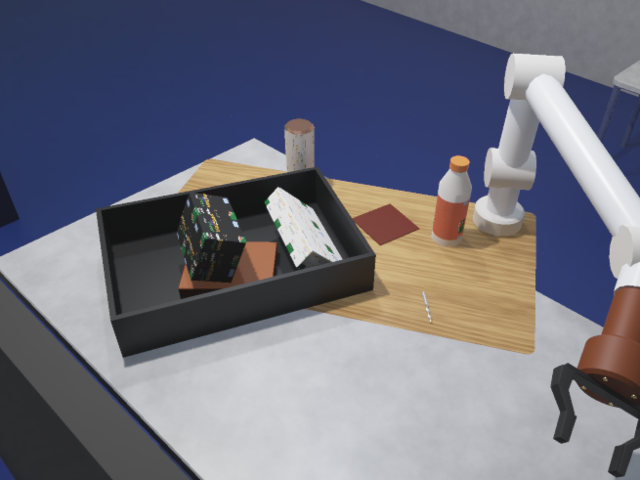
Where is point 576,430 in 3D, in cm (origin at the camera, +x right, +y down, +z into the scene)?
(33.0, 24.5, 73.7)

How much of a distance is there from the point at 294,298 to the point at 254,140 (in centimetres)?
52.1

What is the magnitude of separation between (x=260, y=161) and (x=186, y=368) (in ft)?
1.74

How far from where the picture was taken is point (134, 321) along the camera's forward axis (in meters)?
0.80

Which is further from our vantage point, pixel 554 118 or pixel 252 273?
pixel 252 273

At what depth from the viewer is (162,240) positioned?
1.03 meters

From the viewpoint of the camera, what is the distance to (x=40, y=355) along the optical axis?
281 mm

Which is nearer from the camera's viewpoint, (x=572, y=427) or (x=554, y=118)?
(x=572, y=427)

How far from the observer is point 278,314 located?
0.89m

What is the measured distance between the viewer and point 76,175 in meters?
2.54

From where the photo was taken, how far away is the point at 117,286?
0.94m

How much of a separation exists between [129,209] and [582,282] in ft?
5.36

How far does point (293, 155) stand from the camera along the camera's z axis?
3.568ft

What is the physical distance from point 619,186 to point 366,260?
364 mm

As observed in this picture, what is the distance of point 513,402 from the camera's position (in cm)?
77.1

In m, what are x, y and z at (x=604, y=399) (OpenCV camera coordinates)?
(0.310, 0.174, 0.625)

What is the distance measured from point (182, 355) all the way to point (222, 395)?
0.09 metres

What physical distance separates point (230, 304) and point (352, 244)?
0.753 feet

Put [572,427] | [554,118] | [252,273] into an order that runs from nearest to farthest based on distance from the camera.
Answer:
[572,427]
[554,118]
[252,273]

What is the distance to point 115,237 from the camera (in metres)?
1.01

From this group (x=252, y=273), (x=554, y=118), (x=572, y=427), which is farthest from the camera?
(x=252, y=273)

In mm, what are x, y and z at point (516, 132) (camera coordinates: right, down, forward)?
(311, -171, 917)
